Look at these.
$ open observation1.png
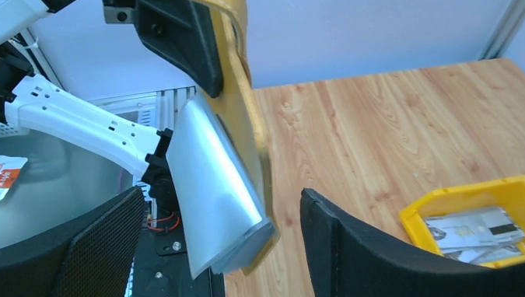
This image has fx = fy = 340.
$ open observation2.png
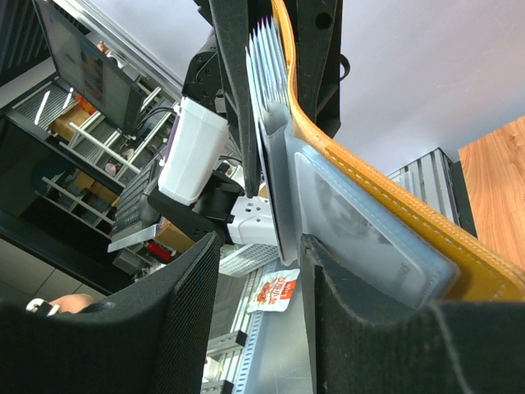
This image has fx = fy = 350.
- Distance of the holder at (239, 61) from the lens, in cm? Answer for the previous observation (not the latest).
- 14.3 cm
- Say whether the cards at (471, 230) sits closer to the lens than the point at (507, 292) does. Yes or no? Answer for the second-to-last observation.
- no
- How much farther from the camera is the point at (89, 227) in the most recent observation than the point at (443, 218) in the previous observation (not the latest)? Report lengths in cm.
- 407.4 cm
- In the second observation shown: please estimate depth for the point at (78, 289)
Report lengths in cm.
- 409.4 cm
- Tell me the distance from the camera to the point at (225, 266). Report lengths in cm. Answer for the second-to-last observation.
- 18.6 cm
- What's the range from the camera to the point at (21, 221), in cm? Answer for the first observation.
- 55.4 cm
